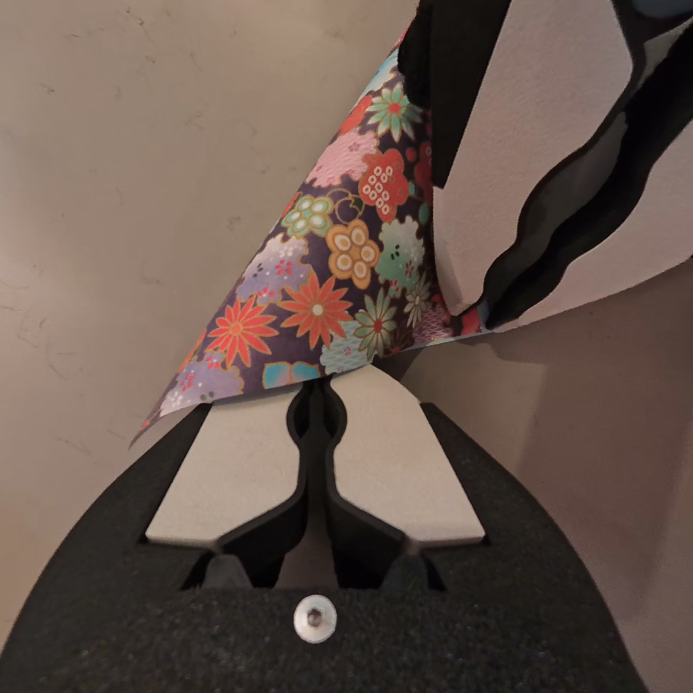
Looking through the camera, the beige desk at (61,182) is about seventeen centimetres away.
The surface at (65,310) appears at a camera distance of fifteen centimetres.
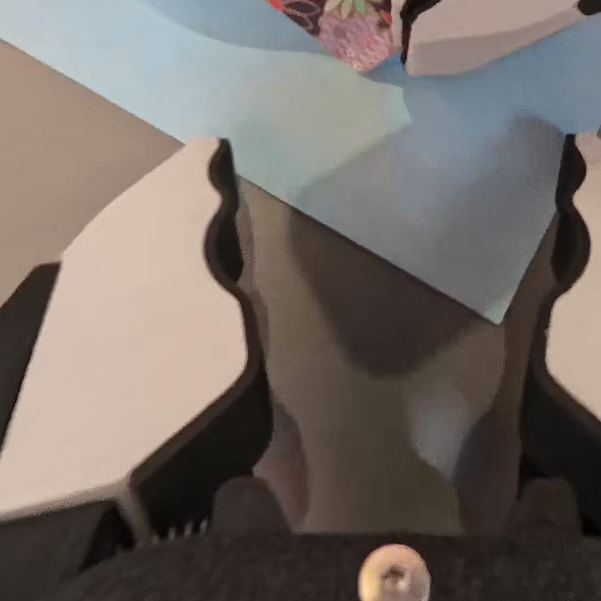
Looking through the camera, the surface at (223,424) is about seven centimetres away.
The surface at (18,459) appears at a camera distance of seven centimetres.
